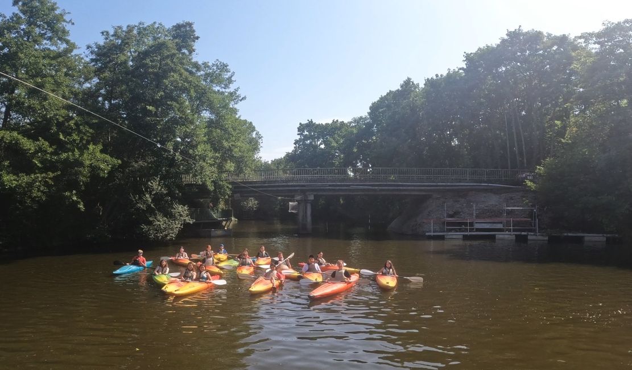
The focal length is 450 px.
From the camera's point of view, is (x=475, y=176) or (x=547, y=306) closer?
(x=547, y=306)

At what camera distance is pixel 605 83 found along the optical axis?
28.1 m

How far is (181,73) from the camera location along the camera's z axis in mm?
32438

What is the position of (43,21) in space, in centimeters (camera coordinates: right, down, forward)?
(-1794, -1073, 2986)

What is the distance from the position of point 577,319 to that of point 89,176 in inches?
1060

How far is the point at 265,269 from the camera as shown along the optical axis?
21.8 meters

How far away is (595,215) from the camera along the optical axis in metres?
29.5

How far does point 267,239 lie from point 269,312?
2492 centimetres

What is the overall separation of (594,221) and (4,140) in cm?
4013

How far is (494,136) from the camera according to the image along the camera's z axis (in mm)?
49250

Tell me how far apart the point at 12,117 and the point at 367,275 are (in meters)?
25.6

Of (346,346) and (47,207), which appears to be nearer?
(346,346)

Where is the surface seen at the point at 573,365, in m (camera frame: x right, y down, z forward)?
(5.27, 3.70, 9.28)

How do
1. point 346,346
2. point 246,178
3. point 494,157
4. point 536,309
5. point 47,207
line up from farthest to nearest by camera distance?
point 494,157
point 246,178
point 47,207
point 536,309
point 346,346

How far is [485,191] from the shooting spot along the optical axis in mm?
39688

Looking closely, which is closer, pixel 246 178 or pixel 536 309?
pixel 536 309

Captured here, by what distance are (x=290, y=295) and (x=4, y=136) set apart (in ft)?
67.3

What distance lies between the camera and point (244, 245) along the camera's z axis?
33.8m

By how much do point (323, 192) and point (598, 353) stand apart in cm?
3225

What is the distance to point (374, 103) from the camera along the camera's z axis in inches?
2537

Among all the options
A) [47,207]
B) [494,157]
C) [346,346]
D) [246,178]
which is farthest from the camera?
[494,157]

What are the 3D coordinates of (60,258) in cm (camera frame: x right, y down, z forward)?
(-1448, 418, 2572)

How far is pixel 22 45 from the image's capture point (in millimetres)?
27797
